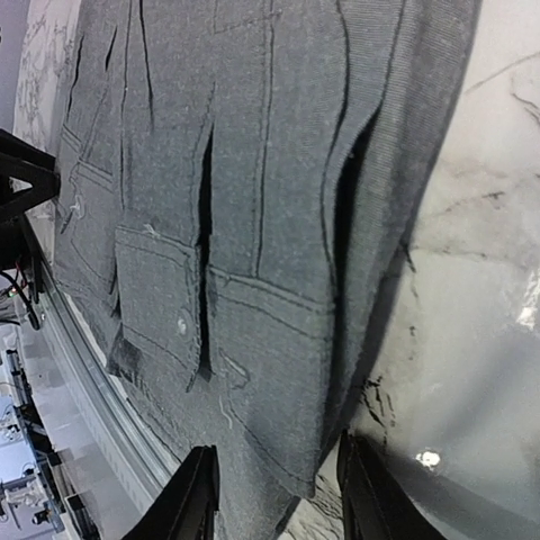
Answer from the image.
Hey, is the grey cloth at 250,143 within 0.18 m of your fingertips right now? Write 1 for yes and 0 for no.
1

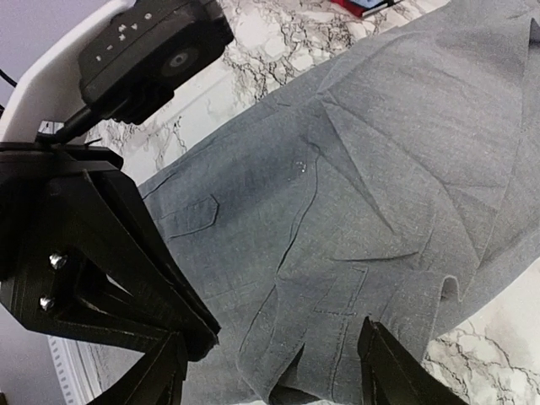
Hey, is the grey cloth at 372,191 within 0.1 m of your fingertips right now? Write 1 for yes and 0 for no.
0

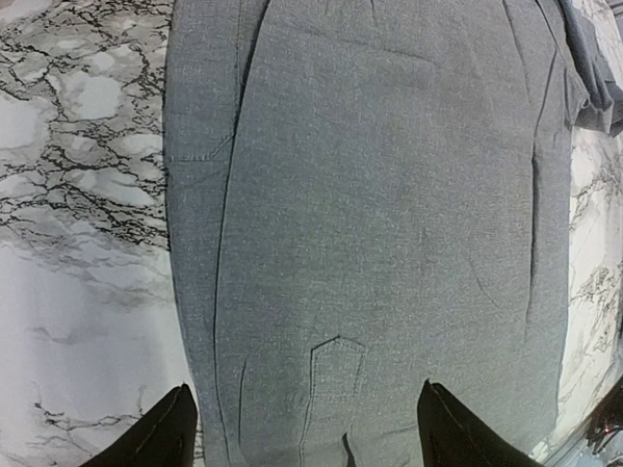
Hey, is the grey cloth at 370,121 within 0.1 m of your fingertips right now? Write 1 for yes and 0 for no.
0

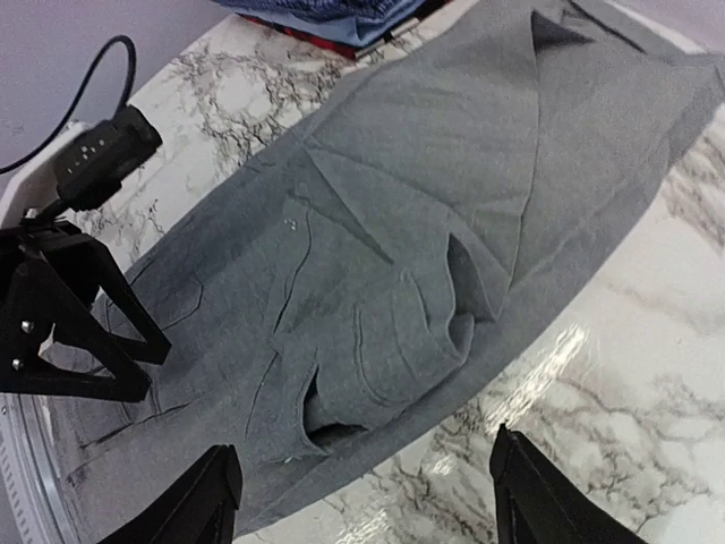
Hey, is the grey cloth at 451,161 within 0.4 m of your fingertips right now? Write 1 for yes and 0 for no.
1

